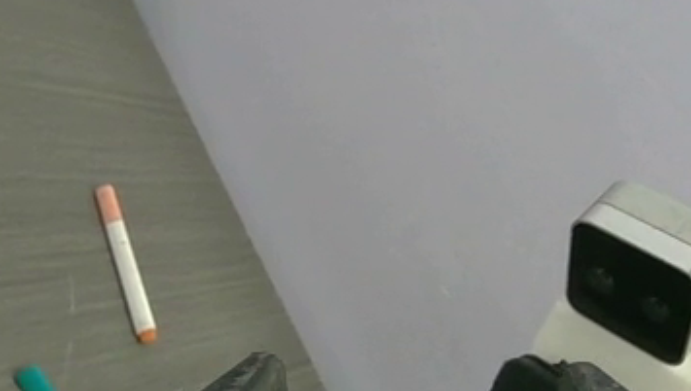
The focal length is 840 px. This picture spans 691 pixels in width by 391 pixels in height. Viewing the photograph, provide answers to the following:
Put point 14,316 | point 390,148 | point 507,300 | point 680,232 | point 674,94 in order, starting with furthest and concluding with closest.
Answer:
point 390,148 → point 507,300 → point 674,94 → point 14,316 → point 680,232

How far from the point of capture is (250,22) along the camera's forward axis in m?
0.82

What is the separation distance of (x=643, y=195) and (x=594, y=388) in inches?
4.97

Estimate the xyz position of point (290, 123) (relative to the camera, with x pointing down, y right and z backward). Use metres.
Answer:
(-0.065, -0.048, -0.795)

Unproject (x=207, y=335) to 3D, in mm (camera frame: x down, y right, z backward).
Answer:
(107, -103, -644)

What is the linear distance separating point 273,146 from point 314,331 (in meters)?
0.18

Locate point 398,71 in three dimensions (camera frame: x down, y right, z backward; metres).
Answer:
(-0.108, 0.048, -0.751)

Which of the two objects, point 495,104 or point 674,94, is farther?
point 495,104

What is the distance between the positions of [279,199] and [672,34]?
373 mm

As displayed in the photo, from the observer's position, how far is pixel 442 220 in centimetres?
72.8

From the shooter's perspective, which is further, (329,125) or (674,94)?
(329,125)

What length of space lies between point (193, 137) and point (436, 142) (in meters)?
0.22

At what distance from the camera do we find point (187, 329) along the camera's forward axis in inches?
24.71

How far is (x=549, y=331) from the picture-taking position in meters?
0.26

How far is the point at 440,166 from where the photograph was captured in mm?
731

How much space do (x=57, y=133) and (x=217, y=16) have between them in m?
0.25

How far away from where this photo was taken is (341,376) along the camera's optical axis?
0.75m

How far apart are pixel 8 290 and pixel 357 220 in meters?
0.33

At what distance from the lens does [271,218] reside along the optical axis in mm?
791

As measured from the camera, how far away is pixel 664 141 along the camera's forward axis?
65.1cm

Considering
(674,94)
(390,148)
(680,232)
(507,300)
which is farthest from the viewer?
(390,148)

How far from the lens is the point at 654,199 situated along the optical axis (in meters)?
0.23

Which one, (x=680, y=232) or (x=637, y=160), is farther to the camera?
(x=637, y=160)
